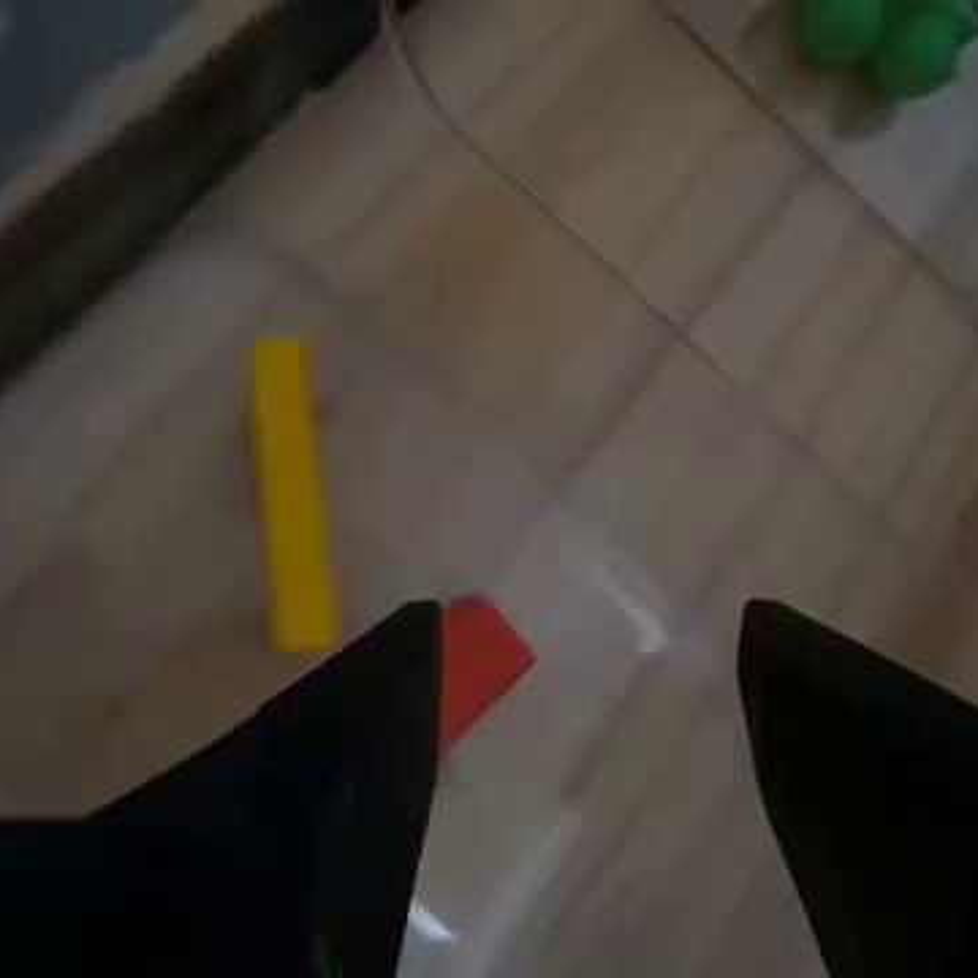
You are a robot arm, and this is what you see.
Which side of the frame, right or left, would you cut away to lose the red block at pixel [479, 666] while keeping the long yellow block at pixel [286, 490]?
right

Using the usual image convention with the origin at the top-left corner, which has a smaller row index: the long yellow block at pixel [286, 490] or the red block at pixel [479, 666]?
the long yellow block

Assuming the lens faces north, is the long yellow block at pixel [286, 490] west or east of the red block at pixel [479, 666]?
west

